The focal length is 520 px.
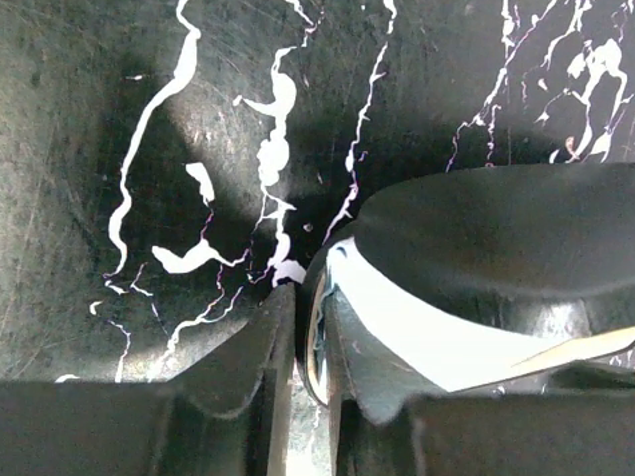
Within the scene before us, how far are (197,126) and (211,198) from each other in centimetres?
1.9

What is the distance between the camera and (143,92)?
11.8 cm

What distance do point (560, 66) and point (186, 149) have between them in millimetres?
124

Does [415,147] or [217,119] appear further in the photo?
[415,147]

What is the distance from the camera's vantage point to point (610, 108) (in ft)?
0.608

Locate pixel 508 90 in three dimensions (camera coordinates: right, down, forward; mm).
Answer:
(60, -46, 163)

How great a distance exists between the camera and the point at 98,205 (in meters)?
0.122

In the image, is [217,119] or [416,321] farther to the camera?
[416,321]

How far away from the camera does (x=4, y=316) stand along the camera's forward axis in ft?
0.397

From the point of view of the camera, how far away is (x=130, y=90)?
117 mm

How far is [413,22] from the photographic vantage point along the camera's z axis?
0.141 m

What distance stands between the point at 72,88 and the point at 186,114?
0.082ft

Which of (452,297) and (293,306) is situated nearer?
(452,297)

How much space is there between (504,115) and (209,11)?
3.84 inches

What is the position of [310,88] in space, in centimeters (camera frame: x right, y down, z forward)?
(-0.2, -3.9, 13.5)

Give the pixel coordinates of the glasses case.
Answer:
(528,229)

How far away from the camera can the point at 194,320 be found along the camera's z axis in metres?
0.142

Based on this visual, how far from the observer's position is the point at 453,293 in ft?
0.337
